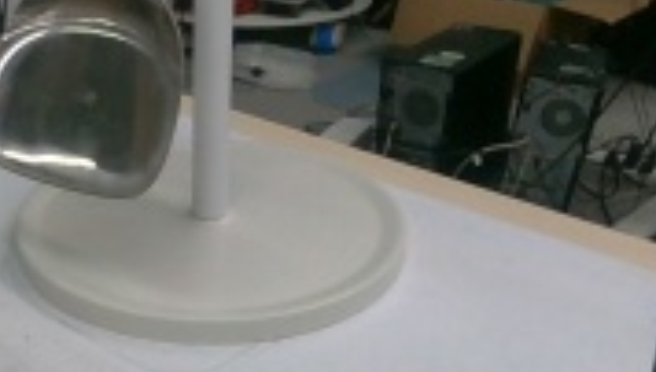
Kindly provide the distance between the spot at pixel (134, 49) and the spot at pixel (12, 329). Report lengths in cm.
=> 13.6 cm
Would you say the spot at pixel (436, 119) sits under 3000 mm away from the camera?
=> yes
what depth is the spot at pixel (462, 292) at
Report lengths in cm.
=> 39.7 cm
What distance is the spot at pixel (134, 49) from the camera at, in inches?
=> 12.2 in
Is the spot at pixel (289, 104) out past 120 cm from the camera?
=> yes
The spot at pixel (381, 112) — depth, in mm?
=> 1848 mm
